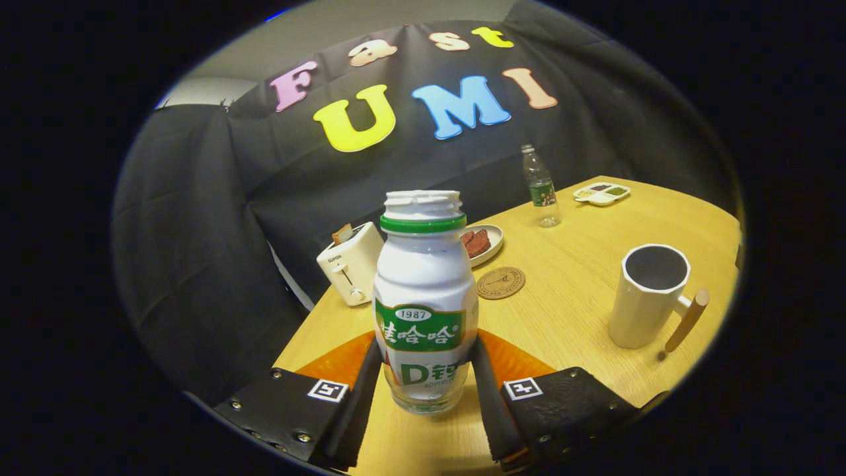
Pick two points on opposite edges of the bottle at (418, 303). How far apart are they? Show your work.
Actual size ≈ 5.0 cm
Endpoints: (373, 303), (478, 303)
Size in the image = 478 - 373 = 105 px
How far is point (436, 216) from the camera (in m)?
0.09
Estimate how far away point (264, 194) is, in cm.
67.6
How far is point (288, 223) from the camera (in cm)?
71.9
